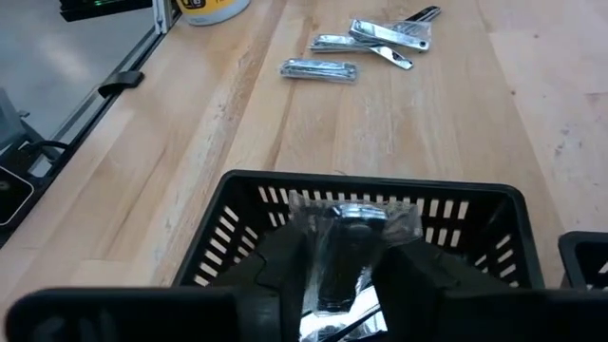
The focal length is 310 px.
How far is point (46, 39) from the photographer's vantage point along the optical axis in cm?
274.2

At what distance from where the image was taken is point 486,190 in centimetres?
14.4

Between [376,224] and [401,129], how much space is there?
18.0 centimetres

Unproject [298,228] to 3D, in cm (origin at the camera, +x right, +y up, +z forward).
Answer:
(-0.2, -1.6, 8.8)

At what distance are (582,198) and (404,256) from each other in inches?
6.95

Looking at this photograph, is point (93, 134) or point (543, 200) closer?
point (543, 200)

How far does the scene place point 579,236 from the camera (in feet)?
0.392

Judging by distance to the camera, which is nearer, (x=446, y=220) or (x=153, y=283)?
(x=446, y=220)

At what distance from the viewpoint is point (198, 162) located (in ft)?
0.876

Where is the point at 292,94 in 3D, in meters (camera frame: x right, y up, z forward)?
(-0.013, 0.076, 0.298)

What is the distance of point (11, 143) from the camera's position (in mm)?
277

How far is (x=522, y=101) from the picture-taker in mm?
234

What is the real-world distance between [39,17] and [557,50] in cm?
430.2

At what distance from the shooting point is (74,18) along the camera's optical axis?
1.876 ft

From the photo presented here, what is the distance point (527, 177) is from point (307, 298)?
17.5cm

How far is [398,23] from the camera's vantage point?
12.09 inches

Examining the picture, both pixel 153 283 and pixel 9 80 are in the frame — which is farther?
pixel 9 80
